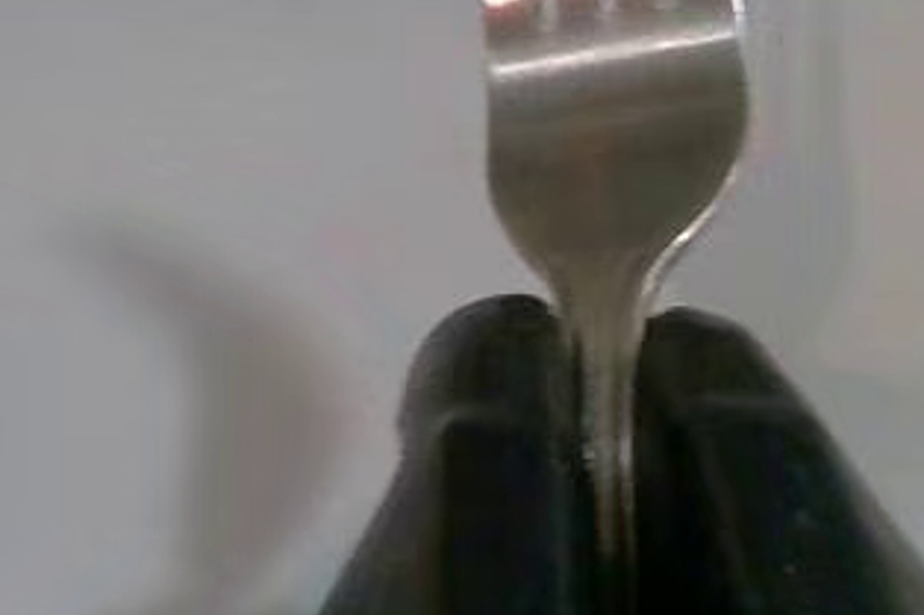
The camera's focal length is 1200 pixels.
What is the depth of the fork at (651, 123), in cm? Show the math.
Physical span ≈ 2.3 cm
Opposite edges: (491, 139), (746, 115)
Apparent span = √((746 - 491)² + (139 - 115)²) = 256 px
Depth = focal length · physical span / apparent span = 1200 · 2.3 / 256 = 10.8 cm
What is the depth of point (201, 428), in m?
0.164
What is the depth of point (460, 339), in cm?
9.4
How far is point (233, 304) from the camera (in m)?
0.174
